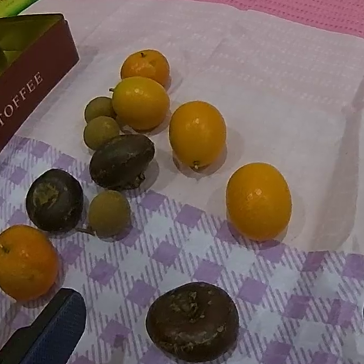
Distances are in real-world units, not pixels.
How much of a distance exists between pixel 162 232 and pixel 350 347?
0.381 feet

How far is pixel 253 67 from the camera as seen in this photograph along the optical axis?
0.265m

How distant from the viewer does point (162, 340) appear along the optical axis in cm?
13.0

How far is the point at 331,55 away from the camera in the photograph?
0.267m

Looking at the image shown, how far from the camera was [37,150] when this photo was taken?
23.5 centimetres

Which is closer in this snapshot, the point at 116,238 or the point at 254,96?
the point at 116,238

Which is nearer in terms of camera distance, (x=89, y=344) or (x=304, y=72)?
(x=89, y=344)

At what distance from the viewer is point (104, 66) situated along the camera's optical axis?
29.2cm

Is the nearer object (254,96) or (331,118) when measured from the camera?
(331,118)

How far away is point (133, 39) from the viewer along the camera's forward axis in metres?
0.313

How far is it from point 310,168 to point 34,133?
0.209m

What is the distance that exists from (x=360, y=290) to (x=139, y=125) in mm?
170

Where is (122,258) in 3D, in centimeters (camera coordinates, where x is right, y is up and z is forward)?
(-3.3, -4.2, 18.0)

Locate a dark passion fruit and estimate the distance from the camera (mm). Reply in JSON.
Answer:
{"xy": [192, 321], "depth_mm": 131}

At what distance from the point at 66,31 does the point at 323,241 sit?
27.8 centimetres

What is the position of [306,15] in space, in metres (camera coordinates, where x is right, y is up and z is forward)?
(0.133, 0.187, 0.318)

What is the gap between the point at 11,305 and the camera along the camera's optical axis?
0.169 meters

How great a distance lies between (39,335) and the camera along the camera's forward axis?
80 mm
